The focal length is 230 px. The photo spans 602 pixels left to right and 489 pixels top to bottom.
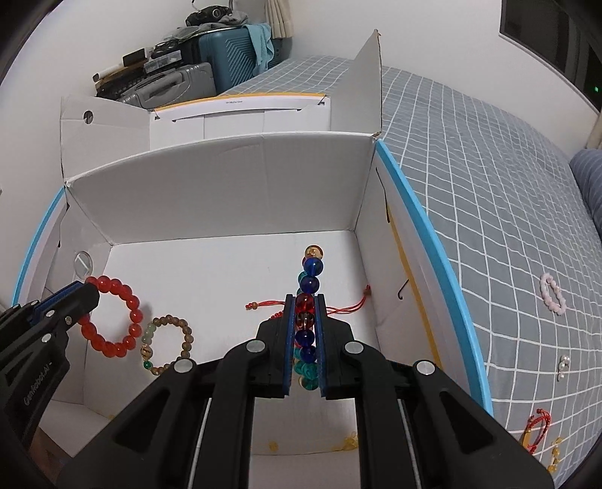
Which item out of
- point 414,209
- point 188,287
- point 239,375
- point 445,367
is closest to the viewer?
point 239,375

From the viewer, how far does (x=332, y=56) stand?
0.82m

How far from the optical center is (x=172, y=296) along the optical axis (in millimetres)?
206

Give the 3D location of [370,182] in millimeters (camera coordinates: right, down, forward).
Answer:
(56, -56, 195)

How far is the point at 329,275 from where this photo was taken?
227 mm

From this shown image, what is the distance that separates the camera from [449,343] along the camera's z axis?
0.09 m

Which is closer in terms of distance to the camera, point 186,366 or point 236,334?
point 186,366

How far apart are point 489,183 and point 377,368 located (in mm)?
497

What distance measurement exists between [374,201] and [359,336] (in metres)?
0.12

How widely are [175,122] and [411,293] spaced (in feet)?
1.46

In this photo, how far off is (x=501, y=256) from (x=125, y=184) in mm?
466

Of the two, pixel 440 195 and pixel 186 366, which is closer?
pixel 186 366

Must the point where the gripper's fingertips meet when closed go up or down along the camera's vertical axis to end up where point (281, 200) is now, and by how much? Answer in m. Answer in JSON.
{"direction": "up", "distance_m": 0.079}

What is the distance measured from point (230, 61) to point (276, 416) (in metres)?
0.99

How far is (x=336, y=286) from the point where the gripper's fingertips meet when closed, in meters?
0.09

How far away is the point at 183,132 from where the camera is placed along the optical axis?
0.34 metres

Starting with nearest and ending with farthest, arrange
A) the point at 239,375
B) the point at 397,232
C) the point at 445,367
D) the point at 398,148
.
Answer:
the point at 239,375 < the point at 445,367 < the point at 397,232 < the point at 398,148

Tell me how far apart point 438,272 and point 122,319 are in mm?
288

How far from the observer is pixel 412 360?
0.413ft

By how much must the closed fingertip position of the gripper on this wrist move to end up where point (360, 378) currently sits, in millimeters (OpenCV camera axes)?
(16, 7, -64)

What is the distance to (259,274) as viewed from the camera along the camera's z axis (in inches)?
8.90

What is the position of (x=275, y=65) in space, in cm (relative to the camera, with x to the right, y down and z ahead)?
(-14.9, -85.5, 85.3)

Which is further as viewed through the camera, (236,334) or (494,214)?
(494,214)

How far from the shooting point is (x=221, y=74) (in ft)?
2.10

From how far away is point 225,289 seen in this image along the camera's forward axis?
8.46 inches

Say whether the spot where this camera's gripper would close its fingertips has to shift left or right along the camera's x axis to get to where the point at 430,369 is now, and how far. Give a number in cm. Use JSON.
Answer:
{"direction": "right", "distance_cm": 4.1}

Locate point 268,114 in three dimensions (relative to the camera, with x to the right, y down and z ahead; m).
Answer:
(-0.067, -0.227, 0.352)
